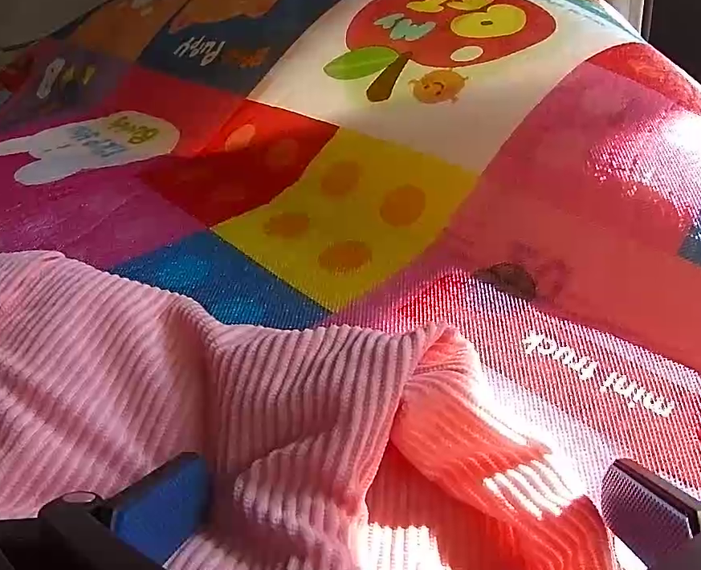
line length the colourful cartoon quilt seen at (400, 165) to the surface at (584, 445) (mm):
171
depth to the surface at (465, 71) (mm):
314
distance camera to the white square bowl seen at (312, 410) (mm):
Not in the image
